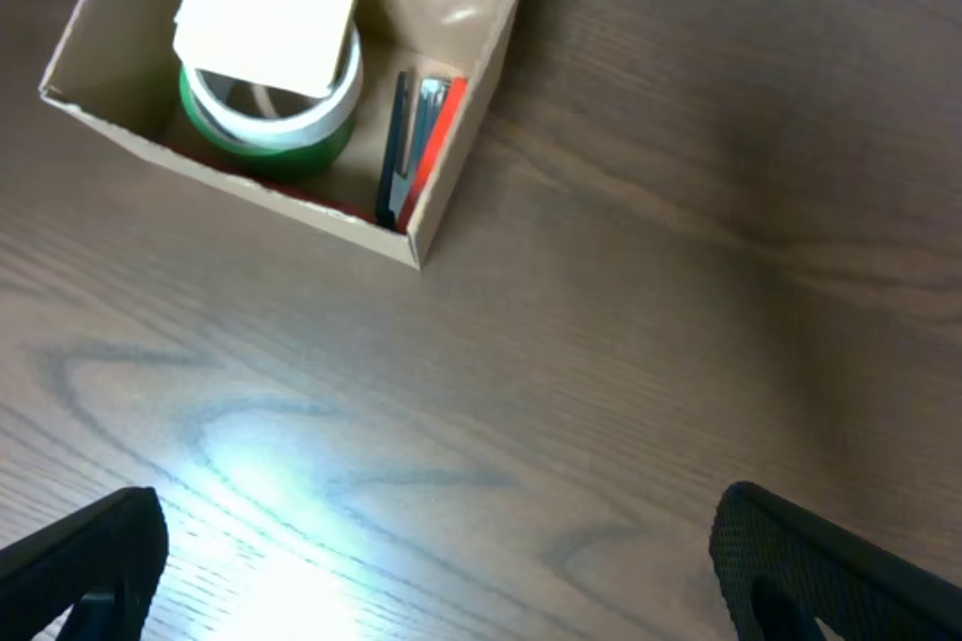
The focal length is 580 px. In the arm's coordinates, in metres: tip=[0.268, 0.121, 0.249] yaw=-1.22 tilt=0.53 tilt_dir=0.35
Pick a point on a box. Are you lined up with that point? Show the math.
Box: pixel (109, 81)
Going straight down, the gripper lands at: (436, 420)
Offset right in the image ≈ -0.174 m
Offset up in the image ≈ 0.180 m
Image right, in the arm's axes = (cos(yaw), sin(yaw)) = (cos(-1.22), sin(-1.22)) = (0.344, -0.939)
Image up, in the arm's axes = (-sin(yaw), cos(yaw)) = (0.939, 0.344)
Move = offset right * image right + offset up * image up = -0.174 * (0.344, -0.939) + 0.180 * (0.939, 0.344) = (0.109, 0.225) m
New position = tip + move = (0.268, 0.121) + (0.109, 0.225) = (0.377, 0.346) m
Distance to move = sqrt(0.109^2 + 0.225^2) = 0.250 m
Lined up (within 0.02 m)? 0.250 >= 0.02, so no
